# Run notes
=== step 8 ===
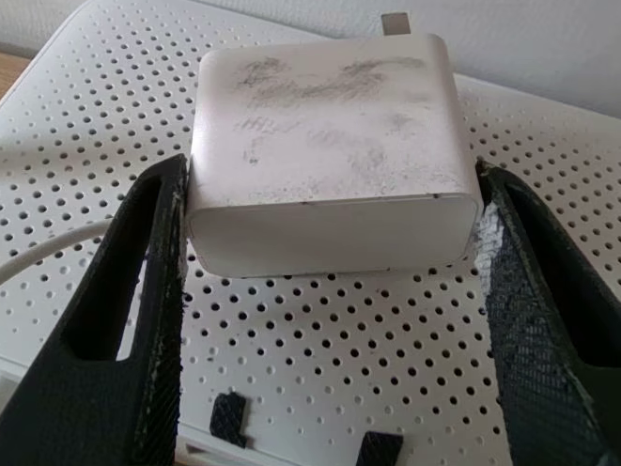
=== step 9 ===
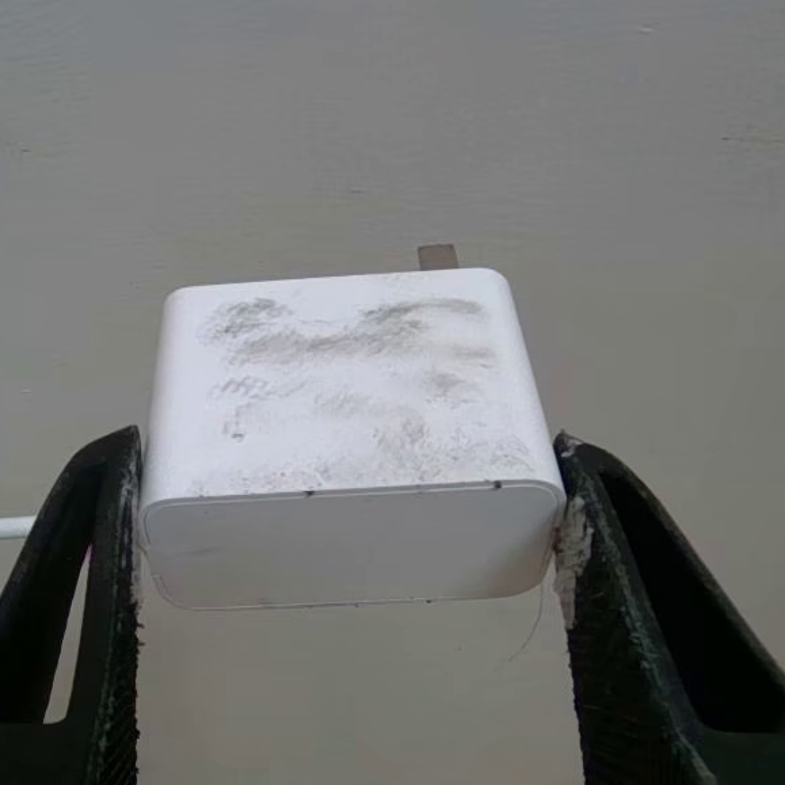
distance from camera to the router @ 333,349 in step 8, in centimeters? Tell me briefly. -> Looks like 13.5 centimetres.
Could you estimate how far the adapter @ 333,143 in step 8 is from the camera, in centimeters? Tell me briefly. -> Around 13.0 centimetres.
